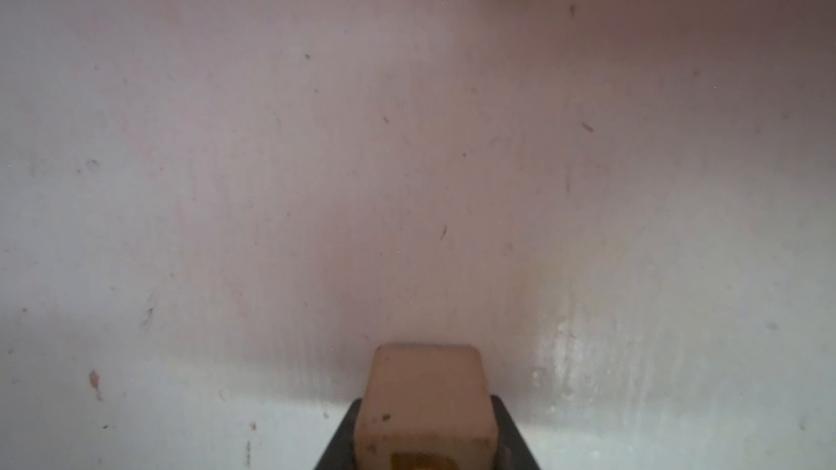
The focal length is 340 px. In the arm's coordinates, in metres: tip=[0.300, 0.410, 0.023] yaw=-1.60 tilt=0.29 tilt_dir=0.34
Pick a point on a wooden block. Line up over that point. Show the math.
Wooden block: at (427, 424)
Going straight down, the gripper lands at: (433, 415)
Error right in the image: about 0.002 m
Error up in the image: about 0.015 m (measured parallel to the ground, though from here the point appears below the landing spot)
Image right, in the arm's axes = (cos(yaw), sin(yaw)) = (cos(-1.60), sin(-1.60)) = (-0.029, -1.000)
Image up, in the arm's axes = (-sin(yaw), cos(yaw)) = (1.000, -0.029)
Move = error right * image right + error up * image up = 0.002 * (-0.029, -1.000) + 0.015 * (1.000, -0.029) = (0.015, -0.002) m
Goal = tip + move = (0.300, 0.410) + (0.015, -0.002) = (0.315, 0.408) m
Length of the move = sqrt(0.015^2 + (-0.002)^2) = 0.015 m
Already lined up (within 0.02 m)? 0.015 < 0.02, so yes
